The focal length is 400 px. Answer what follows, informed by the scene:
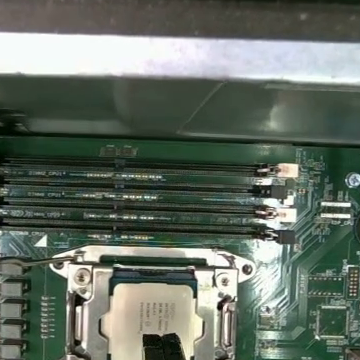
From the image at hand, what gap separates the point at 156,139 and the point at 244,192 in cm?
5.0

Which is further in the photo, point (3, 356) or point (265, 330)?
point (265, 330)

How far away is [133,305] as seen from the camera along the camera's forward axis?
0.19 m

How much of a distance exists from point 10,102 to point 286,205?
0.438ft

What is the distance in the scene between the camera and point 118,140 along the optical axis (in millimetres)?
193

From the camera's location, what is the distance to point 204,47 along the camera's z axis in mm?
51

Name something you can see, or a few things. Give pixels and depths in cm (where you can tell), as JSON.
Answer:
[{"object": "thin wire lever", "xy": [18, 263]}, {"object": "cpu cover", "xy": [82, 321], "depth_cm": 18.6}]

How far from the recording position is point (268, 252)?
0.670ft

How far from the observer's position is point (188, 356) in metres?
0.19

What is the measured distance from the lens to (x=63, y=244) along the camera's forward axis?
0.19 meters

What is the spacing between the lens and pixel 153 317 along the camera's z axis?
0.617ft

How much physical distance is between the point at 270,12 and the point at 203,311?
0.16 m

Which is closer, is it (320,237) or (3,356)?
(3,356)

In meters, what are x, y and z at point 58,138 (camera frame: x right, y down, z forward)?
(-0.060, -0.021, 0.191)

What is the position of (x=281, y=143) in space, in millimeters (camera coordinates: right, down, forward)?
(48, -17, 199)

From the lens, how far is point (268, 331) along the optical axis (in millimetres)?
204

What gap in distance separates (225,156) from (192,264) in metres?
0.06
